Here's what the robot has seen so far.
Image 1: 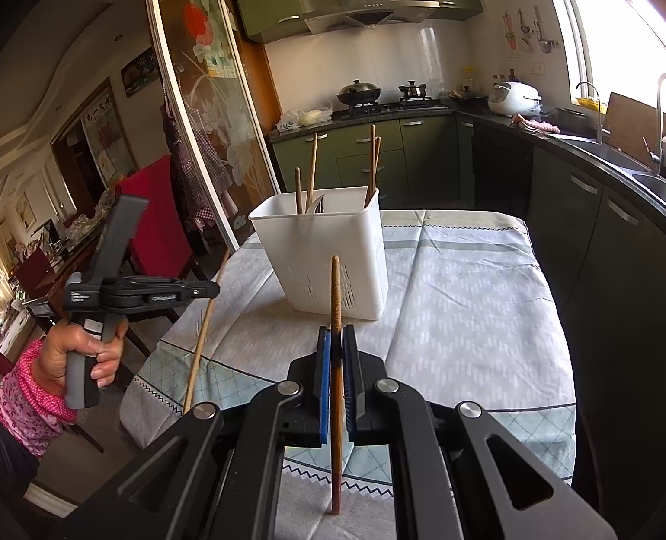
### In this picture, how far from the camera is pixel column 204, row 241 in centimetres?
214.2

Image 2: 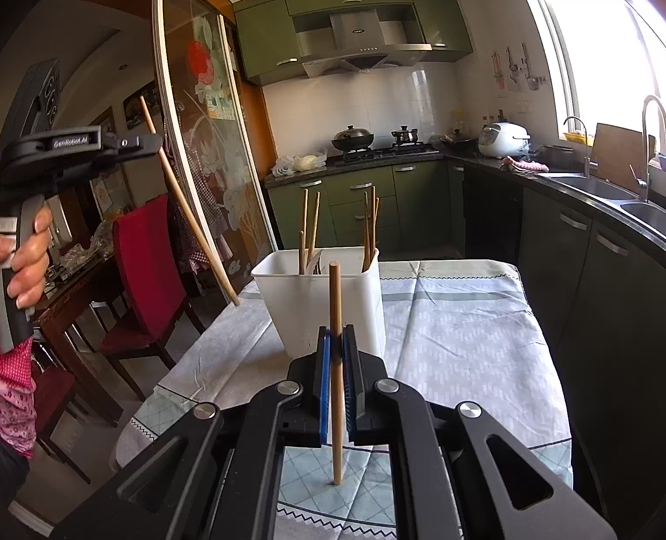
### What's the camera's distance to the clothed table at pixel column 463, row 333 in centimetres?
35.3

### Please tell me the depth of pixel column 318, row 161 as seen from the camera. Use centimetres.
191.2

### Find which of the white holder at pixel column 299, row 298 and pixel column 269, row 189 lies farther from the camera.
pixel column 269, row 189

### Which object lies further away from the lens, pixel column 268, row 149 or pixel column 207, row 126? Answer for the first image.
pixel column 268, row 149

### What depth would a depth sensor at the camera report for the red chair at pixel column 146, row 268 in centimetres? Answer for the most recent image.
96.3

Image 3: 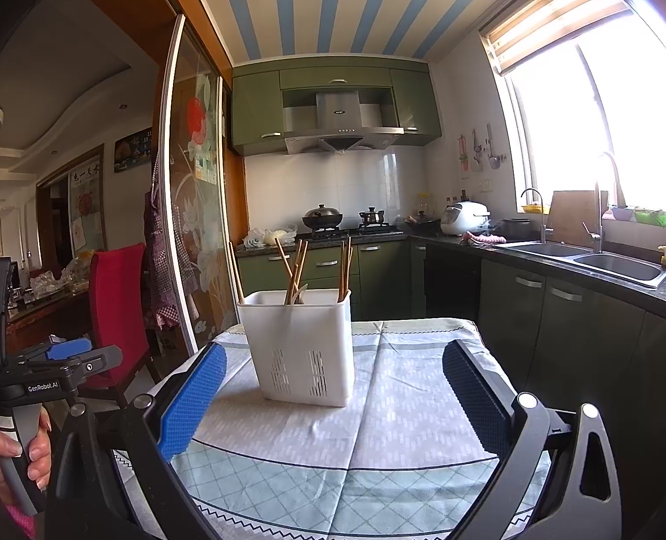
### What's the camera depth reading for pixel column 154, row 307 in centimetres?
124.0

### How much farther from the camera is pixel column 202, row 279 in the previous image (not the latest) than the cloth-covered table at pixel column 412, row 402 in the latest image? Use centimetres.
181.7

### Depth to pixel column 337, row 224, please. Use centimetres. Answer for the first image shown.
25.2

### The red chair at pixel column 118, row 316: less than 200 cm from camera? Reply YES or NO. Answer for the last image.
YES

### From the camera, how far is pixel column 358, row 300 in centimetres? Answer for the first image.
31.7

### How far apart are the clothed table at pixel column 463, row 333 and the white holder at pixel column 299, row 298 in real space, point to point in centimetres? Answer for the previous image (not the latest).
24.6

